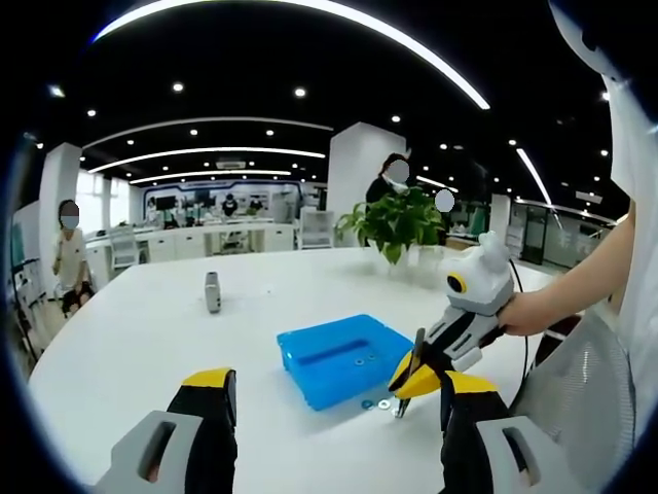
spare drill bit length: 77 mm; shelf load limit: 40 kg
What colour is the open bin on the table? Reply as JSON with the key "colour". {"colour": "blue"}
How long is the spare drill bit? 77 mm
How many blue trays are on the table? There is one blue tray on the table.
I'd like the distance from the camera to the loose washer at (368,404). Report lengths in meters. 0.24 m.
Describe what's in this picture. A fisheye view of a white table in an office, where someone holds a white and black gripper with yellow tips over small metal rings next to a blue tray.
